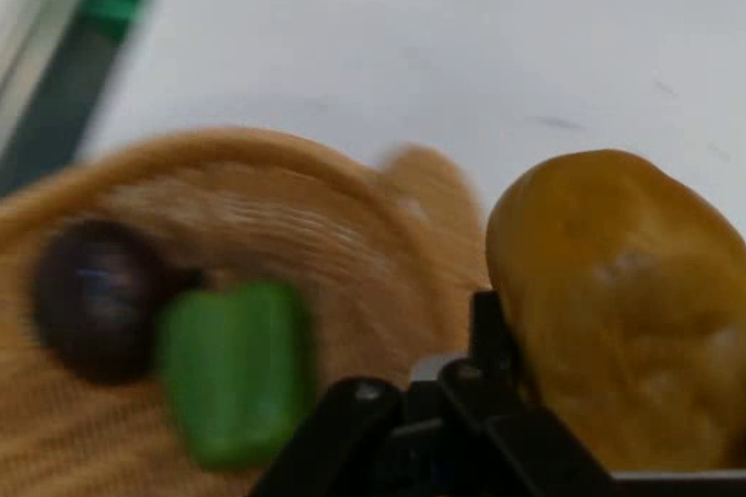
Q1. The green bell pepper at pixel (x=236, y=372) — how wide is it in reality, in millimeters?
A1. 70 millimeters.

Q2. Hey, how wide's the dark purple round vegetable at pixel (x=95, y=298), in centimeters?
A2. 6 centimeters.

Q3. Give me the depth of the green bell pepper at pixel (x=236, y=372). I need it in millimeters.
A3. 385 millimeters.

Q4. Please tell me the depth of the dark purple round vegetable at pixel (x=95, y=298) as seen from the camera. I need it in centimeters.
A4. 41 centimeters.

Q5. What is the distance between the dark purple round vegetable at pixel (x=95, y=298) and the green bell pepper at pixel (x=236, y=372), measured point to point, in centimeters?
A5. 8 centimeters.

